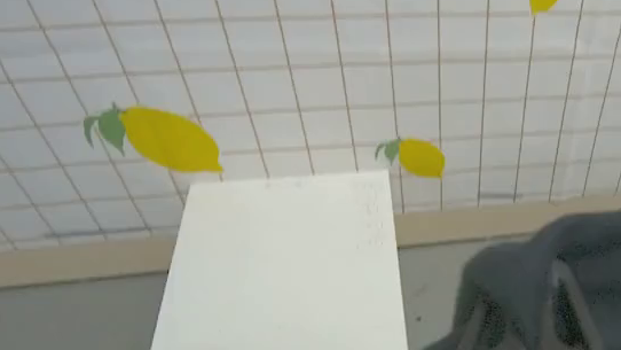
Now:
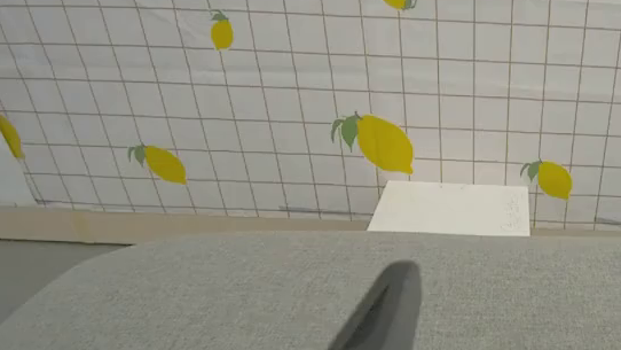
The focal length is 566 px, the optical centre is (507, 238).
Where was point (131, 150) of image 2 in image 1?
out of view
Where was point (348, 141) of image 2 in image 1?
[115, 143]
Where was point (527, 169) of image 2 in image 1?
[384, 149]
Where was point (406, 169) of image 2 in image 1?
[212, 167]
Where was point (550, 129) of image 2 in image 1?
[406, 99]
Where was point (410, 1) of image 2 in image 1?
out of view
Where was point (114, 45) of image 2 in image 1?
out of view
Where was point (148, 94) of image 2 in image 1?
out of view
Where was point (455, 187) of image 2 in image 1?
[289, 184]
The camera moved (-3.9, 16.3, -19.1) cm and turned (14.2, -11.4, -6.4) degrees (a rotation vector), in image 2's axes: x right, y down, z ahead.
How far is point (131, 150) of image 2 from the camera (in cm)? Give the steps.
In image 1: out of view, so can't triangulate
Depth by eye ≈ 85.5 cm
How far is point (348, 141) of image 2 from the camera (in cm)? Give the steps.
In image 1: (115, 143)
Lens distortion: small
Without the rotation = (115, 143) rotated by (-14.2, 11.4, 6.4) degrees = (272, 255)
Shift in y = 255 - 141 = 114 px
Pixels from centre = 255 - 238 = 17 px
Depth = (focal length · move down - pixels from centre · move ahead) / shift = (566 · 16.3 - 17 · (-19.1)) / 114 = (9225.8 - (-324.7)) / 114 = 9550.5 / 114 = 83.8 cm
